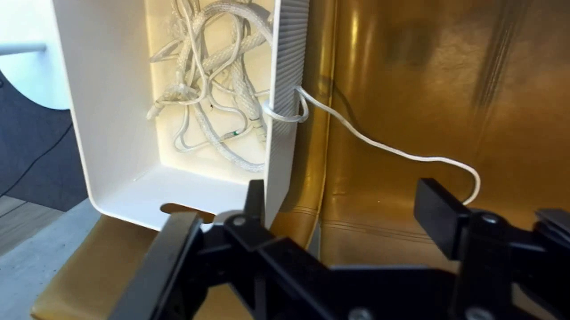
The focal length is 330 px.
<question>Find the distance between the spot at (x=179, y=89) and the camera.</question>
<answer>Around 55.5 centimetres</answer>
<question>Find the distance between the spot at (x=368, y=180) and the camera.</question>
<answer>Around 54.7 centimetres</answer>
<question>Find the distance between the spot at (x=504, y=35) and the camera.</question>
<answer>Around 42.9 centimetres</answer>
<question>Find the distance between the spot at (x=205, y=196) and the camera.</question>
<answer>Around 57.0 centimetres</answer>
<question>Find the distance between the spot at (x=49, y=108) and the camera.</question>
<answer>Around 156.0 centimetres</answer>
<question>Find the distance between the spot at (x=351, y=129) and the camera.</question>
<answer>Around 52.0 centimetres</answer>
